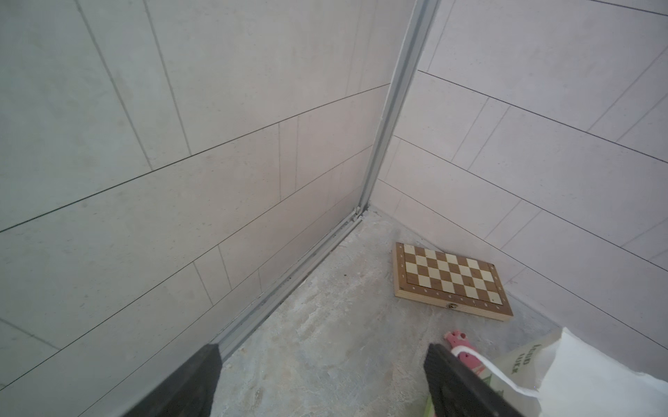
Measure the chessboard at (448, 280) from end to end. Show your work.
Actual size ≈ 24.7 cm
Opposite edges: (394, 268), (504, 293)
Size in pixels = √((504 − 394)² + (293 − 268)²) = 113 px
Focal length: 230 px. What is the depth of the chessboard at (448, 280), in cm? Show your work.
Distance from the camera = focal length × actual size ÷ size in pixels = 230 × 24.7 ÷ 113 = 50.3 cm
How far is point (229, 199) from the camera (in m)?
0.307
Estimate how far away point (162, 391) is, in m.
0.068
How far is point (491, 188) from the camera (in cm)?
48.8
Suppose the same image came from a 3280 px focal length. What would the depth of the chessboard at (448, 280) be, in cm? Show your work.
Distance from the camera = focal length × actual size ÷ size in pixels = 3280 × 24.7 ÷ 113 = 717.0 cm
